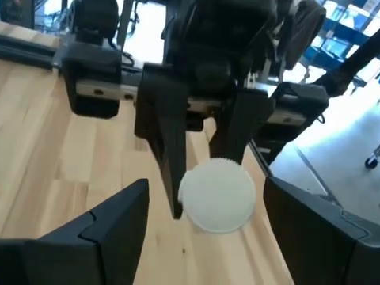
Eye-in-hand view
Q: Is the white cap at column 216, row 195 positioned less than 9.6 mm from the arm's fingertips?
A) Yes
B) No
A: B
